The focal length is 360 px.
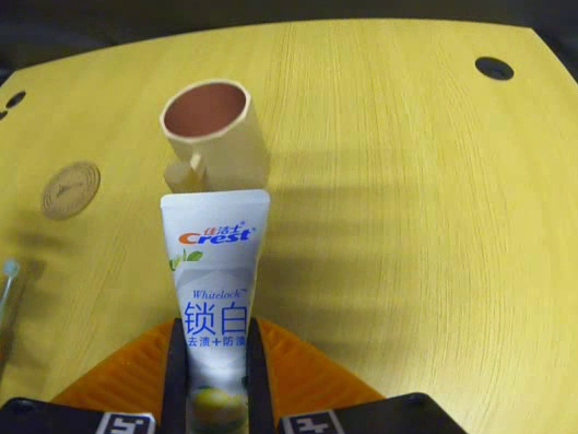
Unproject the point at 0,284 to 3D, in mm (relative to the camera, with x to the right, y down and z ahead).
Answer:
(-330, 110, 309)

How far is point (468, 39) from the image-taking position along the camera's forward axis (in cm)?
40.6

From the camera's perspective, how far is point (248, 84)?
42.0cm

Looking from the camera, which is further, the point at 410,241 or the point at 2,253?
the point at 2,253

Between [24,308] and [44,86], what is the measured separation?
52.6cm

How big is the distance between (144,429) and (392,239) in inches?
10.04

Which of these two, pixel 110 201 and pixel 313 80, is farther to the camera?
pixel 313 80

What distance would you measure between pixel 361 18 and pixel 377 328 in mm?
466

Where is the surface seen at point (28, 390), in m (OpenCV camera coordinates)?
(-0.238, 0.216, 0.241)

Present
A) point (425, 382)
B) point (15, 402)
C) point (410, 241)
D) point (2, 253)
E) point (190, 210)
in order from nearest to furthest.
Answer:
point (15, 402) → point (190, 210) → point (425, 382) → point (410, 241) → point (2, 253)

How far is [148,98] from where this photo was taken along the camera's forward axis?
441mm

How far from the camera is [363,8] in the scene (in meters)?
0.420

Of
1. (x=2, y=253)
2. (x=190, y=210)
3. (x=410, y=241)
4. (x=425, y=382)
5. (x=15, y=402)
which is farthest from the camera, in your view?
(x=2, y=253)

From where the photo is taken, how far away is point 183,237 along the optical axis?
0.126 m

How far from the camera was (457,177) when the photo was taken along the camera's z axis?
0.307 meters

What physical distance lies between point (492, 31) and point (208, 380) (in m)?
0.598

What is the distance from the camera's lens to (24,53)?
499mm

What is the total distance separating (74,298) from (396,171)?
342mm

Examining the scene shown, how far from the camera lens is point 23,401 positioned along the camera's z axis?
0.201ft

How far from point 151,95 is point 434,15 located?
45.0cm

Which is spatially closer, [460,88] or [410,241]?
[410,241]

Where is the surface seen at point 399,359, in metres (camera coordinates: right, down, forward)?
(0.088, 0.122, 0.238)

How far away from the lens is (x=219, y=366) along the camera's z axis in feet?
0.400
